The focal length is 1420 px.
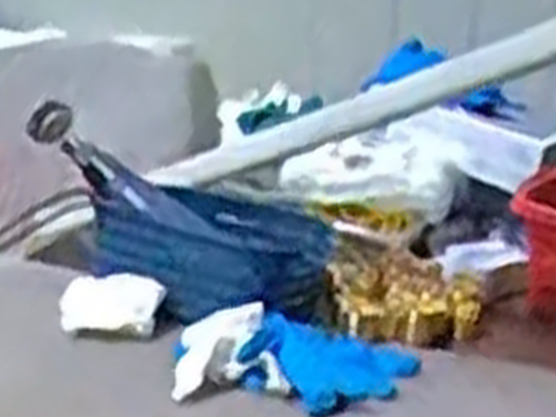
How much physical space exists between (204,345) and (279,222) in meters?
0.189

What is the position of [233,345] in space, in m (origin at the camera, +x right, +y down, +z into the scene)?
(-0.035, 0.110, 1.135)

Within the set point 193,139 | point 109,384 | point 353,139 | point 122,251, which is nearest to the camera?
point 109,384

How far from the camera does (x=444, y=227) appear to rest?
1.469 m

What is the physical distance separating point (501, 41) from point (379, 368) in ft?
1.604

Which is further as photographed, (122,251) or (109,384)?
(122,251)

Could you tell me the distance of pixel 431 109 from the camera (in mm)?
1454

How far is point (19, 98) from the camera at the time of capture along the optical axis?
5.128ft

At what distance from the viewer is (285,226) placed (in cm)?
129.4

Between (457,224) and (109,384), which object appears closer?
(109,384)

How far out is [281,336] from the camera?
113.6 centimetres

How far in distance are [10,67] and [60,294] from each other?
1.209ft

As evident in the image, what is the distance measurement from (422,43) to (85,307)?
57.1 centimetres

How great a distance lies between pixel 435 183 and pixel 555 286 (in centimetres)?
19.8

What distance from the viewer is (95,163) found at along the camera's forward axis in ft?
4.215

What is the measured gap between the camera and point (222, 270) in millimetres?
1276

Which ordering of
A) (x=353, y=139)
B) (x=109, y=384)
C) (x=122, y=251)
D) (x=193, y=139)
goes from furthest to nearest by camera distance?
(x=193, y=139)
(x=353, y=139)
(x=122, y=251)
(x=109, y=384)

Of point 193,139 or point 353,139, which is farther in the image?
point 193,139

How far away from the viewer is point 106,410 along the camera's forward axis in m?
1.082

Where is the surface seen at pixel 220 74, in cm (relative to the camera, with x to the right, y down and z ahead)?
(-7.3, -17.4, 187.1)

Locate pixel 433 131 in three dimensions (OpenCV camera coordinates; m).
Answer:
(0.161, -0.080, 1.471)

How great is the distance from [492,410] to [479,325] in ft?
0.591

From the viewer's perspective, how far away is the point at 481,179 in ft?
4.897
